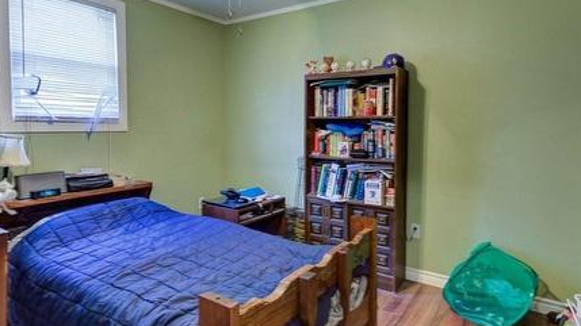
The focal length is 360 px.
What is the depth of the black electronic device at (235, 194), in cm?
313.9
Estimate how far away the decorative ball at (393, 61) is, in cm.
272.1
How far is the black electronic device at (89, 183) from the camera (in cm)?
248.0
